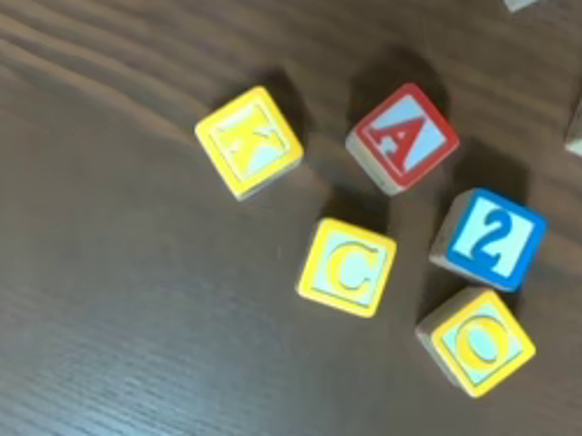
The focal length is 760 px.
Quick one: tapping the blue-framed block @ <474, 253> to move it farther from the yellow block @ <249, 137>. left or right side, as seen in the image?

Left.

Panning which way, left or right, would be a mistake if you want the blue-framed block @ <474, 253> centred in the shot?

Left.

